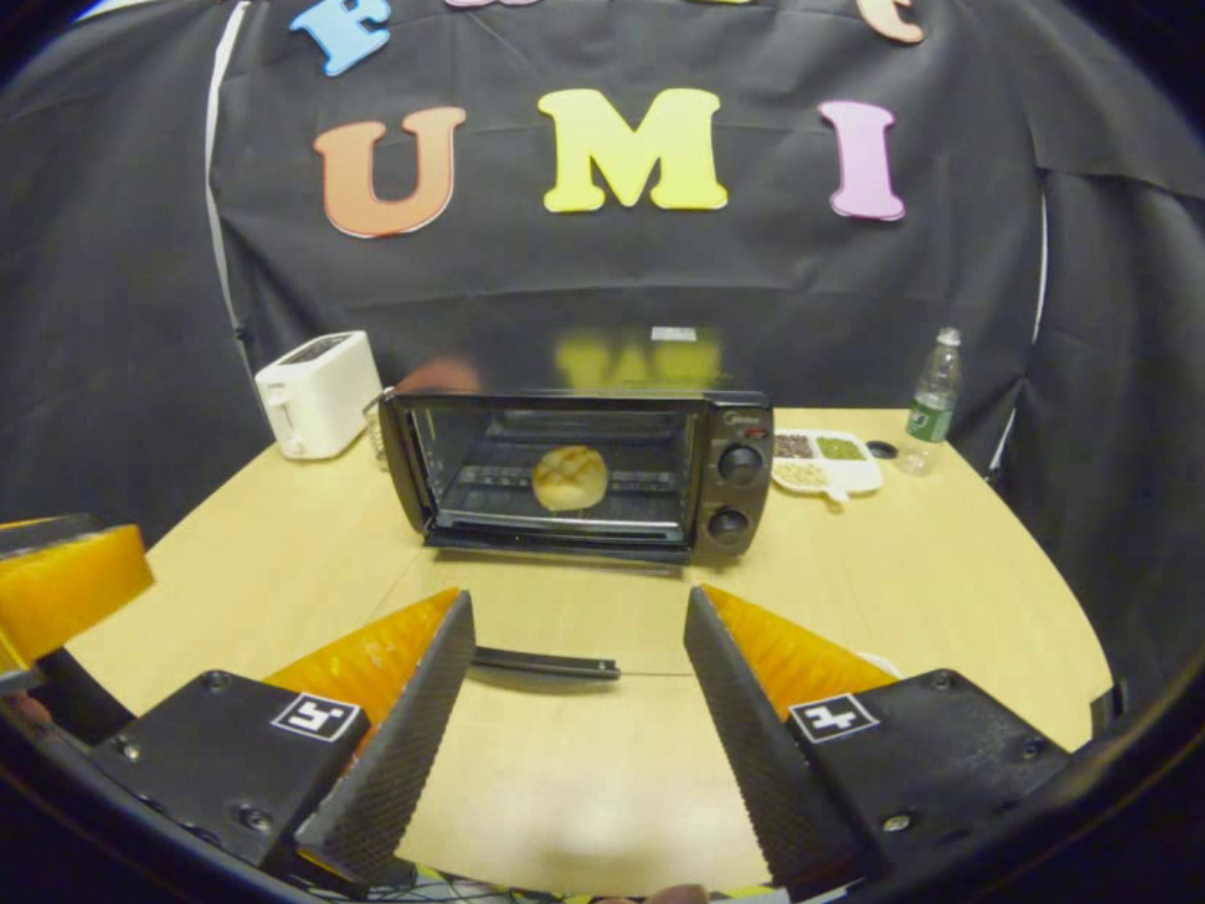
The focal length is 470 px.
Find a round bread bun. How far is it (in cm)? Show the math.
Location: (570, 472)
Edges: (532, 478), (607, 478)
Size in the image = 607 - 532 = 75 px
Real size: about 7.3 cm
Depth = focal length * real size / size in the image = 470 * 7.3 / 75 = 45.7 cm
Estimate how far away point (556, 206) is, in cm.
80.7
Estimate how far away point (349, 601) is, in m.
0.385
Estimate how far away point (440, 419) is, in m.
0.449
